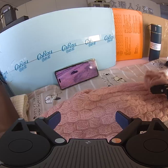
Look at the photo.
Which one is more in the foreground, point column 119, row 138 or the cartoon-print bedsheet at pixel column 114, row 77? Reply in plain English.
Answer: Point column 119, row 138, I think.
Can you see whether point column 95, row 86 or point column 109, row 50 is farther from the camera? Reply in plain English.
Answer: Point column 109, row 50 is more distant.
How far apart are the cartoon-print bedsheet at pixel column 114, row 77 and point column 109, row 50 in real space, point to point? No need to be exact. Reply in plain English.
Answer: roughly 13cm
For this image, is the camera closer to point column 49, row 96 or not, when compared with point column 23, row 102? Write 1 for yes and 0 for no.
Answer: 0
